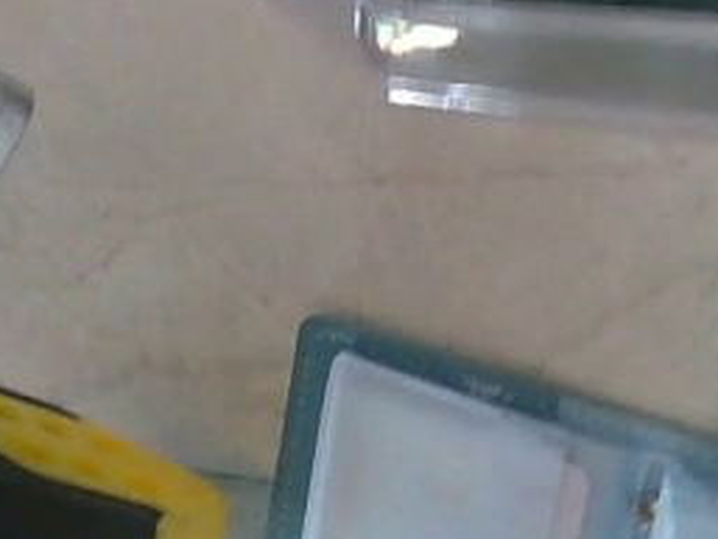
the surface at (289, 101) minus the surface at (708, 71) depth - 4.6 cm
the surface at (118, 261) camera range - 26.1 cm
3D dist the surface at (546, 235) to the surface at (96, 414) - 12.8 cm
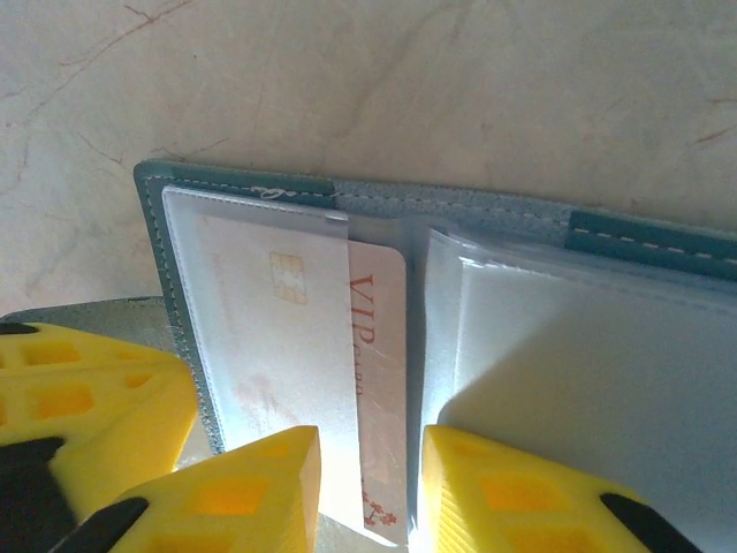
the surface at (301, 422) minus the surface at (536, 482) depth - 4.9 cm
the surface at (387, 271) camera range - 8.5 cm
3D dist the surface at (387, 271) to the surface at (423, 332) - 1.4 cm
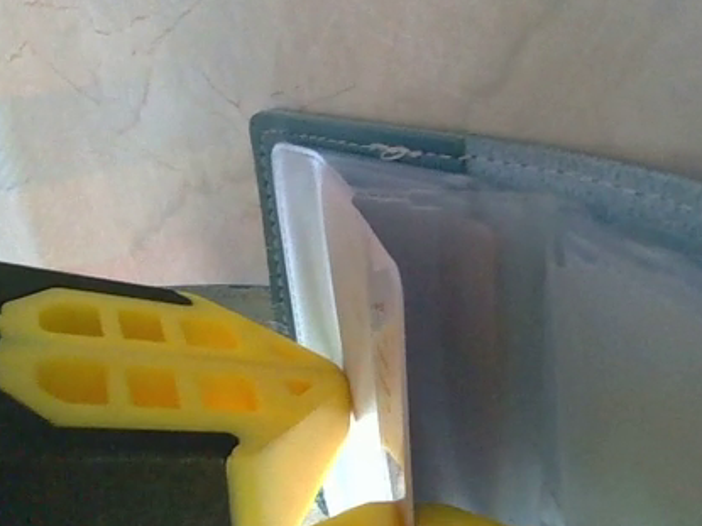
the surface at (19, 203) minus the surface at (459, 411) depth - 23.3 cm
the surface at (452, 176) camera range - 9.9 cm
3D dist the surface at (452, 176) to the surface at (459, 411) - 3.6 cm
